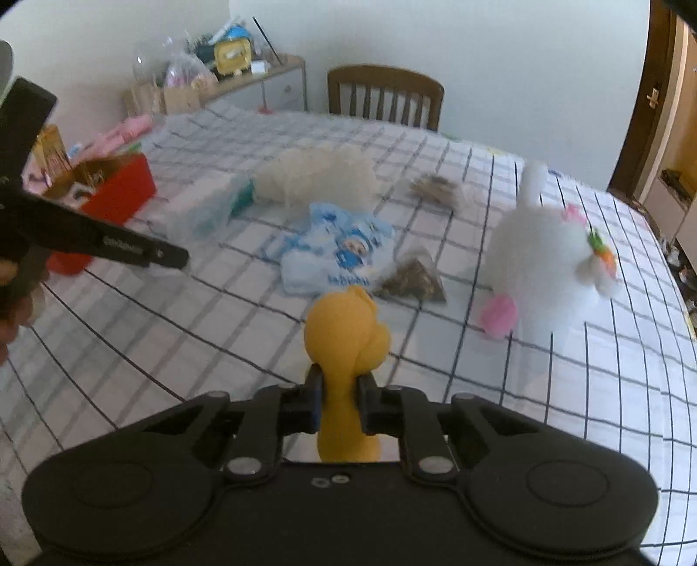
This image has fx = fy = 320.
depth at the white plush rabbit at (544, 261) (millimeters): 189
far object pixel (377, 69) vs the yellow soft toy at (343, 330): pixel (377, 69)
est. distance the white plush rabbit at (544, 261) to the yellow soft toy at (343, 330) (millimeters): 151
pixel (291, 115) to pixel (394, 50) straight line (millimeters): 681
